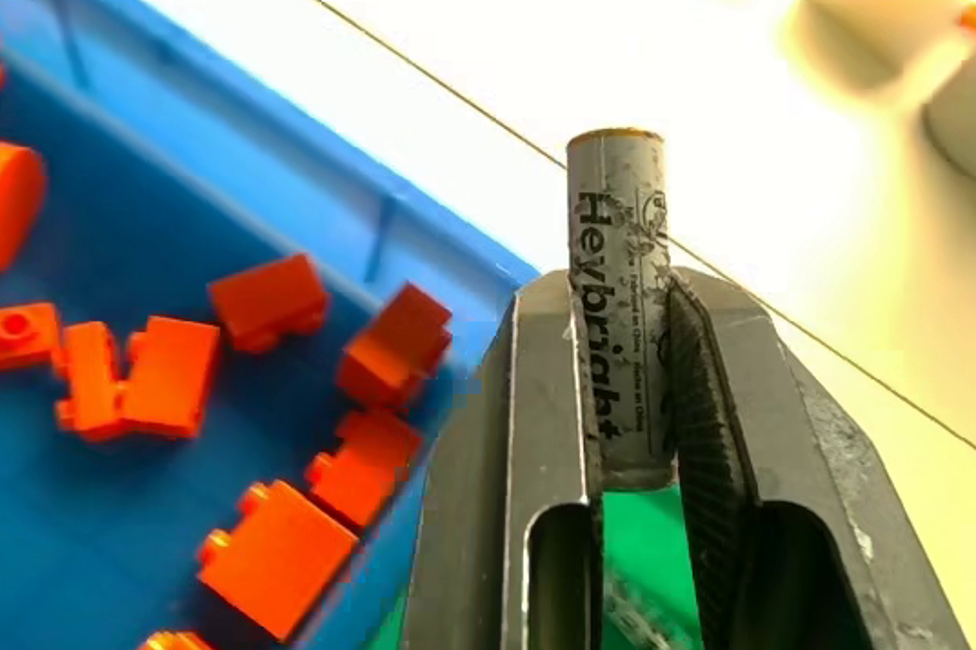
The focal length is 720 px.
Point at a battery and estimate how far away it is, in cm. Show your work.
Location: (620, 318)
Endpoints: (617, 129), (625, 488)
Span in pixels = √((625 − 617)² + (488 − 129)²) = 359 px
Real span ≈ 4.5 cm
Distance = focal length × real span ÷ span in pixels = 720 × 4.5 ÷ 359 = 9.0 cm
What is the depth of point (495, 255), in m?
0.202
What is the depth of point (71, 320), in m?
0.208
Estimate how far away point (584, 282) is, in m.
0.089
